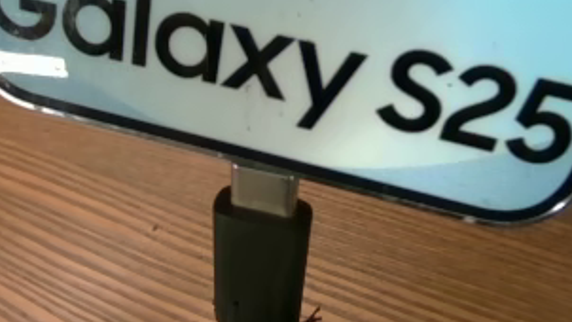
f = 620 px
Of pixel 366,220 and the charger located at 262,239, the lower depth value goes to the charger located at 262,239.
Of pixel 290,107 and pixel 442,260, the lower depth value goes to pixel 290,107.
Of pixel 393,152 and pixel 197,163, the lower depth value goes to pixel 393,152.
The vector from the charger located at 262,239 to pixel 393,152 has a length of 27 millimetres.
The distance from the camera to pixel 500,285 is 254 millimetres.
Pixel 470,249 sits 257 millimetres from the camera.
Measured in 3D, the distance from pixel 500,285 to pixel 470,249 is 18 millimetres.
